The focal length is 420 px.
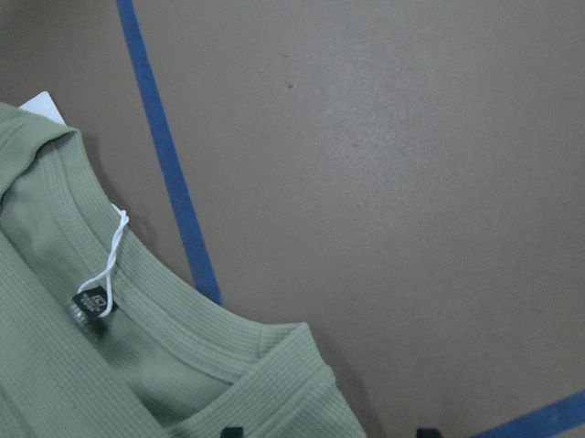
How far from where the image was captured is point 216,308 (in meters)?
0.186

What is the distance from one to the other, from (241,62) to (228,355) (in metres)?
0.158

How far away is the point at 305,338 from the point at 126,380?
0.256ft

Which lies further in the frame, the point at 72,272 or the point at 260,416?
the point at 72,272

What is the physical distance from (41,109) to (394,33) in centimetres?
20.5

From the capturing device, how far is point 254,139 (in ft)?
0.714

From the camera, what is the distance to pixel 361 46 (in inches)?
9.13

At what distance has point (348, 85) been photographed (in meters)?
0.223

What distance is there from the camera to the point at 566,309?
0.168m

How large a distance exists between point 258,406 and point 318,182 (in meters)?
0.102

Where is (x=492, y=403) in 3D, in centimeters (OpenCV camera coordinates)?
(7.5, 7.0, 15.8)

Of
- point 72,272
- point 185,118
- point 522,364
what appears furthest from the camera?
point 185,118

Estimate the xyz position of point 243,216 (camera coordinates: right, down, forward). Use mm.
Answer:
(-24, 0, 202)

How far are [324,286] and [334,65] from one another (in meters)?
0.122

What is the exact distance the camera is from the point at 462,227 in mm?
187

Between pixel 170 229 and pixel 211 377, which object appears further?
pixel 170 229

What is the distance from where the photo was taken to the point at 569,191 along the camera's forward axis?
0.187 meters

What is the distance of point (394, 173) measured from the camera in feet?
0.659

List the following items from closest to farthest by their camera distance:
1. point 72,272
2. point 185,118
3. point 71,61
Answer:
point 72,272 < point 185,118 < point 71,61

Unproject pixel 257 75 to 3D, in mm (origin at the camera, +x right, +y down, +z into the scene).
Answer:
(-20, -79, 233)

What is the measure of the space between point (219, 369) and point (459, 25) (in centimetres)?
21.4

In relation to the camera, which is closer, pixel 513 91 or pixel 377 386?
pixel 377 386

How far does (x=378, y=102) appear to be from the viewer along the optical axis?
217 millimetres
